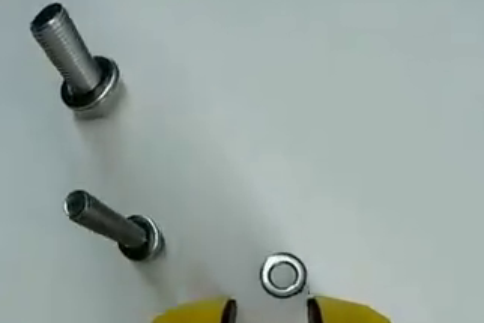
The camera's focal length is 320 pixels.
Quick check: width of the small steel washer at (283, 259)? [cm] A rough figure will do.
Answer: 2 centimeters or so.
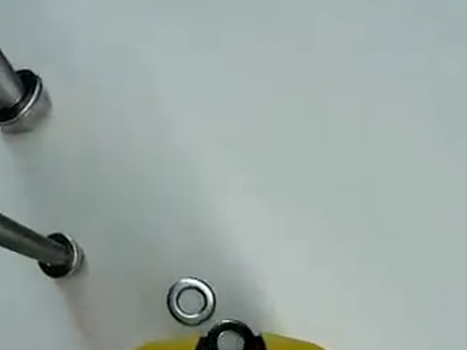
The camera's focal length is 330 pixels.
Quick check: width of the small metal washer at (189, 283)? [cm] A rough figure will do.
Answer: 2 centimeters or so.
